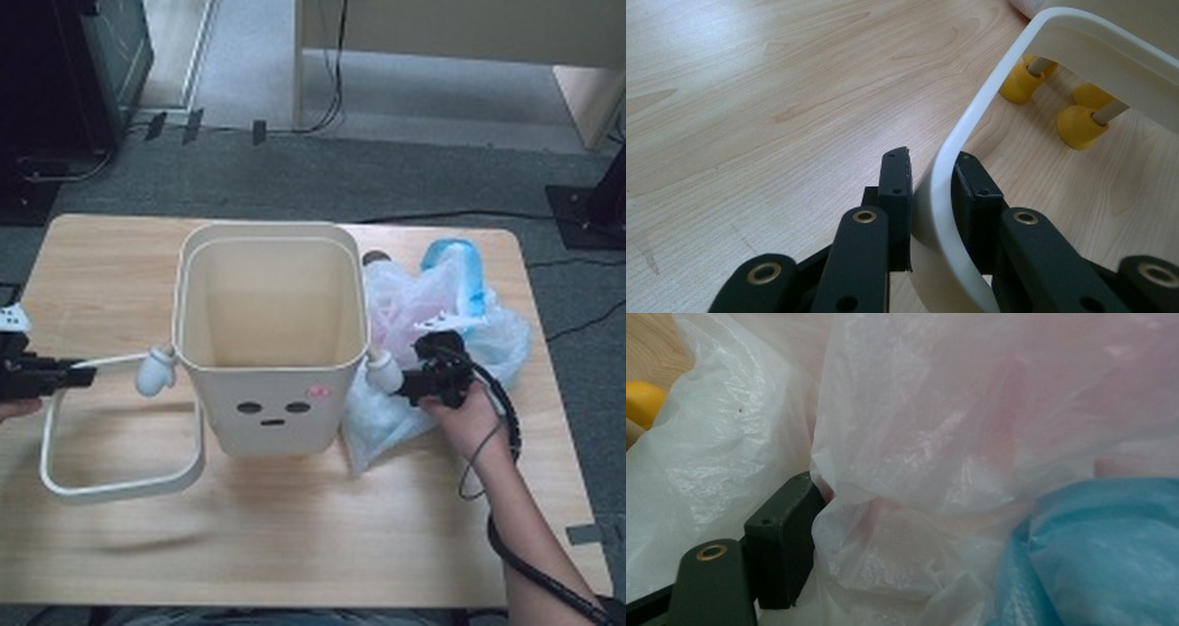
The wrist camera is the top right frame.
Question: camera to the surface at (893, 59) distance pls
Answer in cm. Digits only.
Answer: 24.8

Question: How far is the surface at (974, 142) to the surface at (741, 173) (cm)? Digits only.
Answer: 16.7

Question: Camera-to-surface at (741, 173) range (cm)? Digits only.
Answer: 16.4

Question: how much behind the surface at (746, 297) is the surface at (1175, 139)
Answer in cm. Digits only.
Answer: 27.1

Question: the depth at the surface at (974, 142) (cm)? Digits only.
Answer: 22.8

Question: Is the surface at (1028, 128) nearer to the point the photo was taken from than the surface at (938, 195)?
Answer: no

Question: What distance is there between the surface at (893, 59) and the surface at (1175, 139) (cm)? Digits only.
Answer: 33.6

